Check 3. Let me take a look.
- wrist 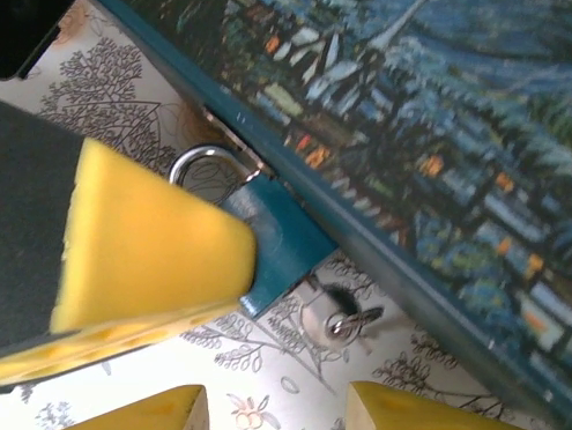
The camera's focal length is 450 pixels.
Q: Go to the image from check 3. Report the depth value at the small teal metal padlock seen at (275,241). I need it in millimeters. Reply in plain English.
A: Around 96 mm.
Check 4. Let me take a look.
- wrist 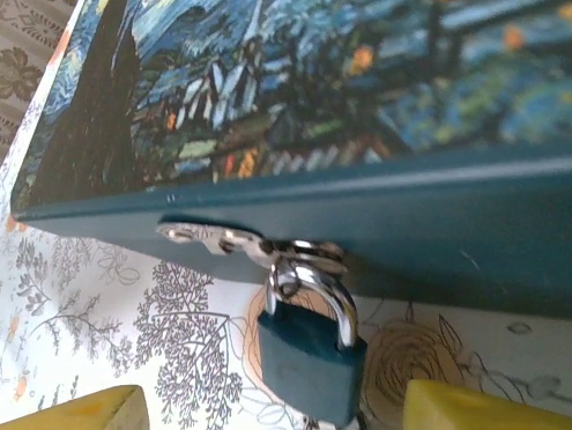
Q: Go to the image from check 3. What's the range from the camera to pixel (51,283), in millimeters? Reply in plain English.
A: Roughly 73 mm from the viewpoint.
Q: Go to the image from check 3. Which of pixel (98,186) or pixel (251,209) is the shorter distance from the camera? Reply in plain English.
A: Pixel (98,186), I think.
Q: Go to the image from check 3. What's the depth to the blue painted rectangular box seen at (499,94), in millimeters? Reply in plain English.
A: Roughly 69 mm from the viewpoint.
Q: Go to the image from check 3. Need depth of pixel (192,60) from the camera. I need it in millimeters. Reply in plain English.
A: The camera is 85 mm from pixel (192,60).
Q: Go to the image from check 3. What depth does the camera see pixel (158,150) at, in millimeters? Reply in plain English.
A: Close to 178 mm.
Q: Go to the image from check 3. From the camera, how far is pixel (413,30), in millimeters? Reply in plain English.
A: Around 76 mm.
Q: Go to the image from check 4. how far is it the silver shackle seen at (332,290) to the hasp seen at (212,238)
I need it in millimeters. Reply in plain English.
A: About 26 mm, straight-line.
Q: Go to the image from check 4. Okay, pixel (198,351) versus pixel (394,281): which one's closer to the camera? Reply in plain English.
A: Pixel (394,281) is closer.
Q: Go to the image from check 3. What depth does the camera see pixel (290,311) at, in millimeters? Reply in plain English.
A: Around 146 mm.
